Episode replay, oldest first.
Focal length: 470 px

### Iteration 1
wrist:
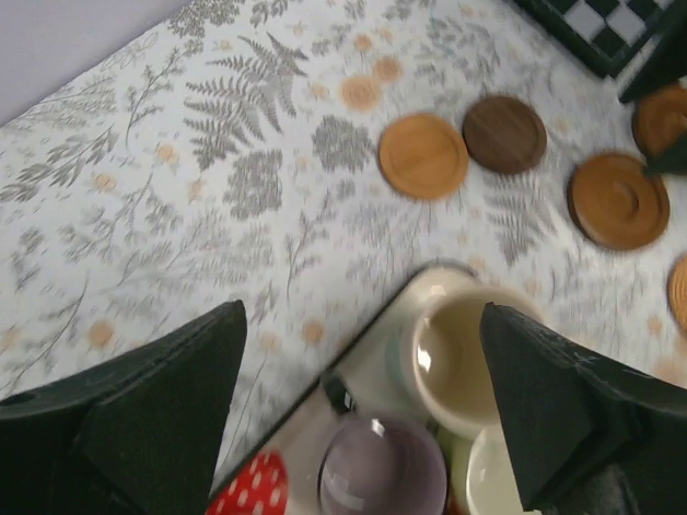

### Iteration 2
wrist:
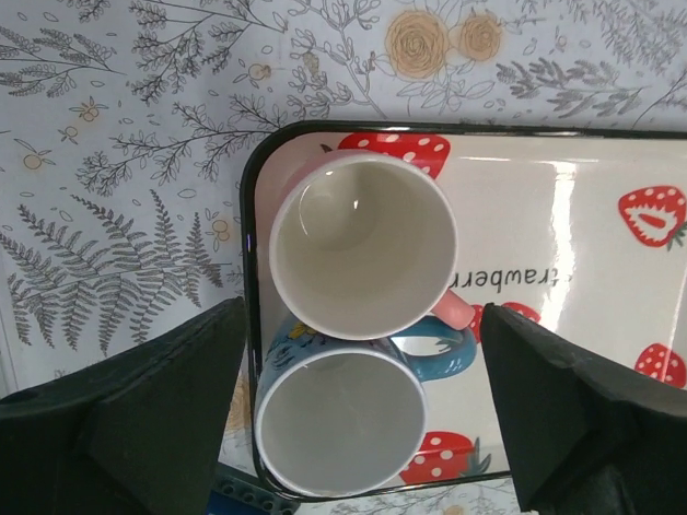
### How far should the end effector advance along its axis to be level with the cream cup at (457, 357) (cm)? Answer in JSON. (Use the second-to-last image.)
{"estimate_cm": 8}

